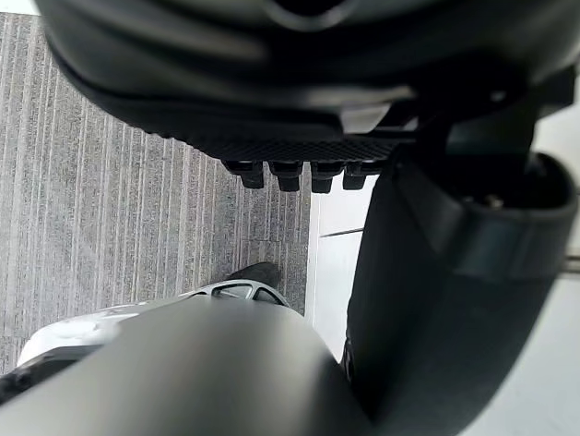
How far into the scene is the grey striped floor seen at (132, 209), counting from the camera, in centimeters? Looks like 56.2 centimeters.
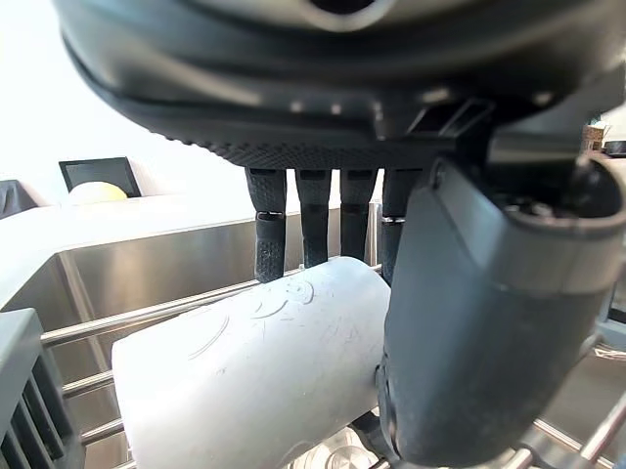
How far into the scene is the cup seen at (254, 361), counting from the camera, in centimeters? Looks like 7.8 centimeters.
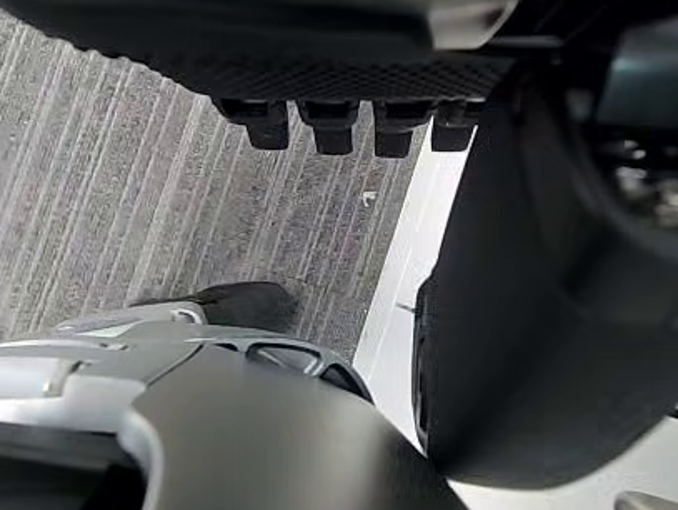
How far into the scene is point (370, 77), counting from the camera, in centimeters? Looks like 7.1 centimeters.
